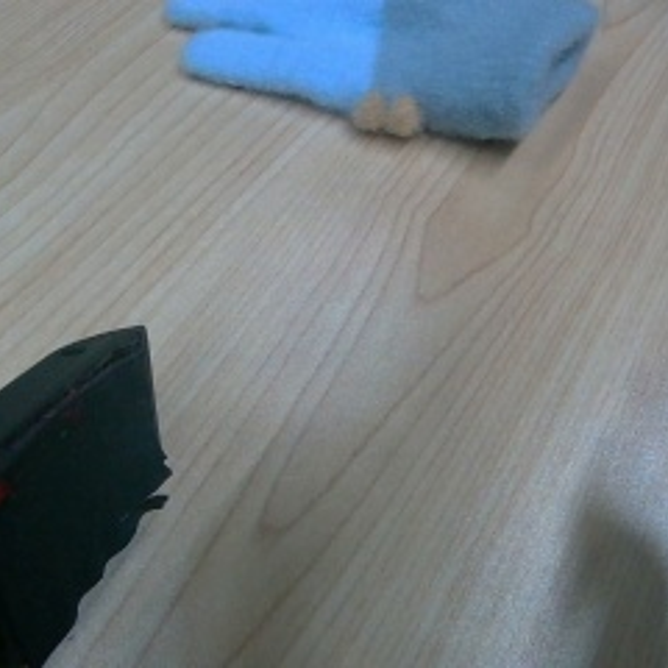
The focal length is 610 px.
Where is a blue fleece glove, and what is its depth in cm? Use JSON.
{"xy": [455, 68], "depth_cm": 15.3}
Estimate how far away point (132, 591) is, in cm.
10.1
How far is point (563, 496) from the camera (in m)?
0.111
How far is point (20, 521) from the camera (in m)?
0.060
